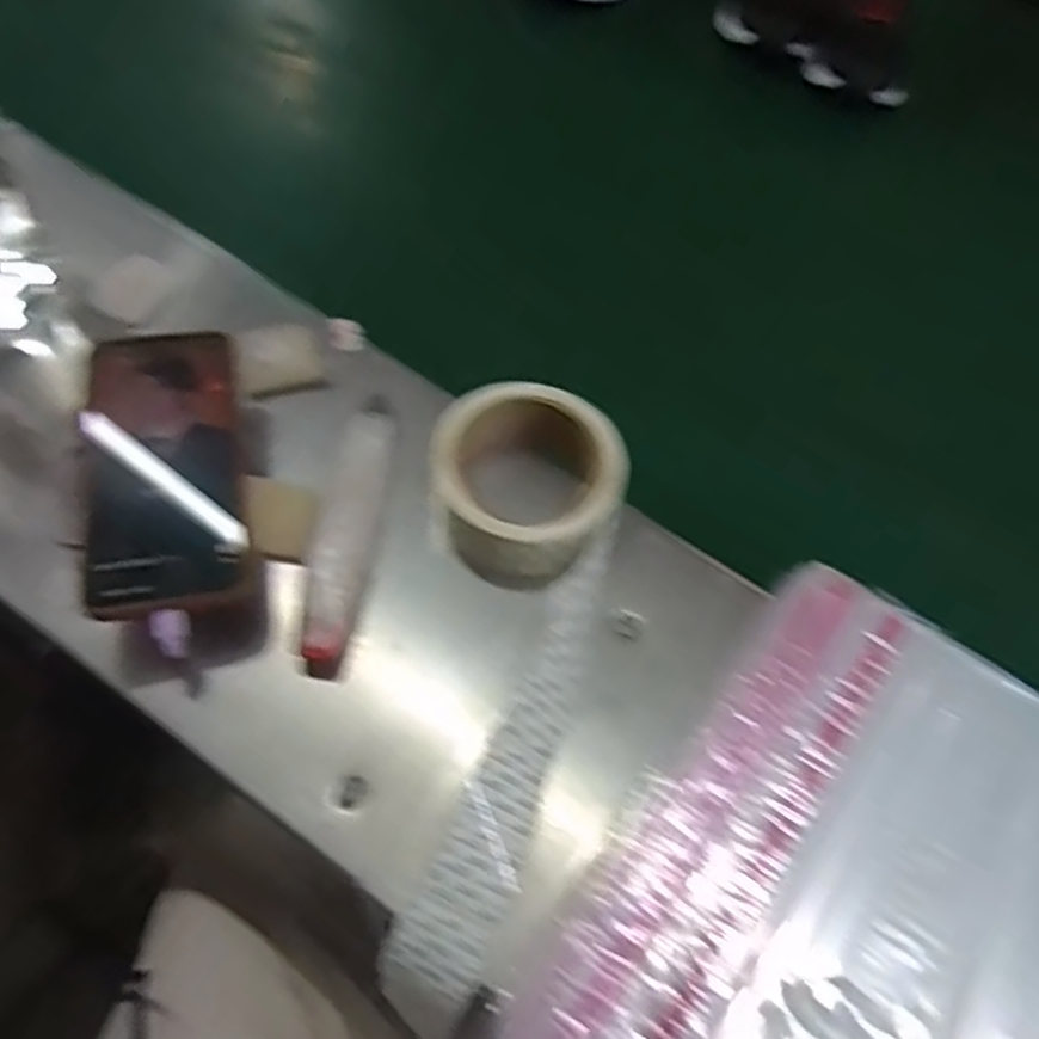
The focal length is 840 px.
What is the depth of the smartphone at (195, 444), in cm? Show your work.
Edge pixels: (147, 336), (171, 609)
True size across the view ≈ 13.7 cm
Size in pixels = √((171 - 147)² + (609 - 336)²) = 274 px
Depth = focal length · true size / size in pixels = 840 · 13.7 / 274 = 42.0 cm
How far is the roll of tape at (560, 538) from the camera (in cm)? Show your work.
Edge pixels: (519, 380), (519, 588)
True size across the view ≈ 11.1 cm
Size in pixels = 588 - 380 = 208 px
Depth = focal length · true size / size in pixels = 840 · 11.1 / 208 = 44.8 cm
